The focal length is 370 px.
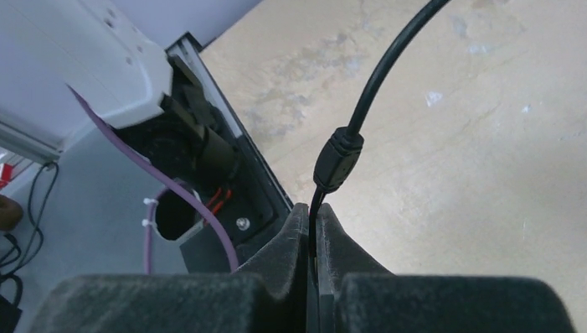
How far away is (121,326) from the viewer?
3.3cm

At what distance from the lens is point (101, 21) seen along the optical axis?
0.819 ft

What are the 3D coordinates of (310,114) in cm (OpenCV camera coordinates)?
(2.0, -6.0, 42.6)

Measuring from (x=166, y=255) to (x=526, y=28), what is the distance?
17.74 inches

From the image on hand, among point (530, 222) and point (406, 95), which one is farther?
point (406, 95)

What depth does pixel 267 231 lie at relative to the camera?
37.5cm

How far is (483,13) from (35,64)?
0.599 meters

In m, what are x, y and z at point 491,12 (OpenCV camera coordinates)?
(0.211, -0.164, 0.374)

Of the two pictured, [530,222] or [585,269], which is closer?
[585,269]

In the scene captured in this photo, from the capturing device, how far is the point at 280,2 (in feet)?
1.805

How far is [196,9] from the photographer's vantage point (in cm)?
59.7

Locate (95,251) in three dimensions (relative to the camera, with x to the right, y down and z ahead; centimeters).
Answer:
(-25.2, 10.8, 47.6)

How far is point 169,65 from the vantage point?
31.9 centimetres

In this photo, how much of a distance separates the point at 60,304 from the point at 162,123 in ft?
0.950

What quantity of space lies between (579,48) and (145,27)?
22.60 inches

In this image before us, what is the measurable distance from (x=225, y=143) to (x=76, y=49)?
181mm

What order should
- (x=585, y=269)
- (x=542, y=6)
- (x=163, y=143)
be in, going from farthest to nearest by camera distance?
1. (x=542, y=6)
2. (x=163, y=143)
3. (x=585, y=269)

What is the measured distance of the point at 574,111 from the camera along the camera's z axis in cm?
29.4

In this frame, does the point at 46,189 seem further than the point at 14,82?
Yes

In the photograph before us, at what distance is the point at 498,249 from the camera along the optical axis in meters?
0.275

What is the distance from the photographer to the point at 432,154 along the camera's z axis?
1.102 ft

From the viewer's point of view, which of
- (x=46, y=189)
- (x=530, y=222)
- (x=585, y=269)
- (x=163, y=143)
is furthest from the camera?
(x=46, y=189)

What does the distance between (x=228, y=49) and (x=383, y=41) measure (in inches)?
9.60
